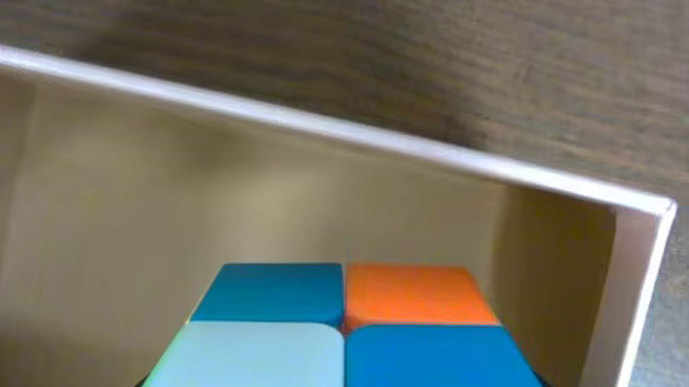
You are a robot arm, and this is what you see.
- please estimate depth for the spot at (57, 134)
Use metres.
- About 0.186 metres from the camera.
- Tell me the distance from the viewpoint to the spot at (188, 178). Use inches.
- About 7.2 inches.
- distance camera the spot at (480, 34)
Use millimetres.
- 177 millimetres, roughly.
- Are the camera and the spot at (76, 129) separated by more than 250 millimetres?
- no
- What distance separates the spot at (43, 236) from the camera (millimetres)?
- About 188 millimetres.
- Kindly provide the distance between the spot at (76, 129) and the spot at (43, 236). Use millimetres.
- Straight line: 44 millimetres.
